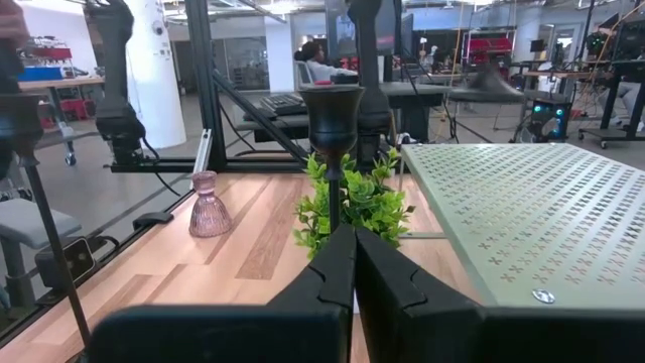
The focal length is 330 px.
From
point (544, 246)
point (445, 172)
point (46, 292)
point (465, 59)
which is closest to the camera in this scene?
point (544, 246)

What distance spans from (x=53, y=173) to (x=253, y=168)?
148.85 inches

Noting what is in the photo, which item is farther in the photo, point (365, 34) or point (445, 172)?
point (365, 34)

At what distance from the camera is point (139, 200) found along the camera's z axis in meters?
2.70

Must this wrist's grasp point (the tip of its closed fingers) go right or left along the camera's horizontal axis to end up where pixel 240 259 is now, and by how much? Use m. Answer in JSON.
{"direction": "left", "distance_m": 0.118}

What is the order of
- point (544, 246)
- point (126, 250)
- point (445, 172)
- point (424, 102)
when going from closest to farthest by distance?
point (544, 246), point (445, 172), point (126, 250), point (424, 102)

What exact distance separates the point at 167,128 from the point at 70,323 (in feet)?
11.89

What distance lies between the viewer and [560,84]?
3.47 metres

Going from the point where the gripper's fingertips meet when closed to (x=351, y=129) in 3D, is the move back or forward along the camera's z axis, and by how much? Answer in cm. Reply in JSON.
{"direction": "forward", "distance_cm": 4.5}

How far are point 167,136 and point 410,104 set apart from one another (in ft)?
10.46

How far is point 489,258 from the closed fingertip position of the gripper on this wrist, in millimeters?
112

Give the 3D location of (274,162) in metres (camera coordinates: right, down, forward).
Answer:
(-0.113, -0.051, 0.770)

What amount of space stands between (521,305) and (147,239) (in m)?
0.49

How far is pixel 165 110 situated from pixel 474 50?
3620mm

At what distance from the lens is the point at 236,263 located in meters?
0.42

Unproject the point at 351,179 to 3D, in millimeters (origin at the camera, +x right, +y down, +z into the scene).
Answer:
(24, -4, 276)

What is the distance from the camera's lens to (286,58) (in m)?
3.84

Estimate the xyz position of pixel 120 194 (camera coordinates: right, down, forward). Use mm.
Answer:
(-1767, 84, 2835)

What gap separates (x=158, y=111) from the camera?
3.50 metres

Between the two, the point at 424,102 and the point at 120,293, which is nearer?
the point at 120,293

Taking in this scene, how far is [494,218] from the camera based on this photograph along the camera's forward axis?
8.91 inches

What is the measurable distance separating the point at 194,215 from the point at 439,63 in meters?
4.19

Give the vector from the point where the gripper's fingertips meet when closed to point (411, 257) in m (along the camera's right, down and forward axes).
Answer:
(0.103, 0.075, 0.309)

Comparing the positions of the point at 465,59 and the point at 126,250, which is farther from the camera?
the point at 465,59

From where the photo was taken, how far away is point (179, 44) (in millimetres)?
3553

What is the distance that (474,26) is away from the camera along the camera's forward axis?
383.6 cm

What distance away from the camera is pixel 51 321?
333mm
